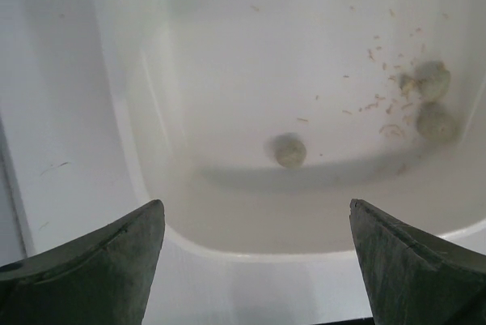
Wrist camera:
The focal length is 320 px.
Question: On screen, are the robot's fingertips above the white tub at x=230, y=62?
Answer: No.

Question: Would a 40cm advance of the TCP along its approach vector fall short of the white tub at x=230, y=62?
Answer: No.

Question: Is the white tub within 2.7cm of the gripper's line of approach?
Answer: No.

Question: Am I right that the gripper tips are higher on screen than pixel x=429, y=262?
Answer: Yes.

